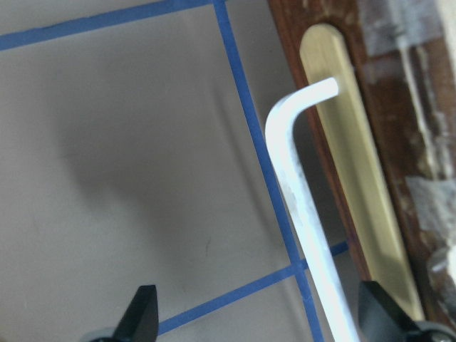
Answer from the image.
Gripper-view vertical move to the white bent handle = up
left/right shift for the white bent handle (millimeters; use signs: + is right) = +8
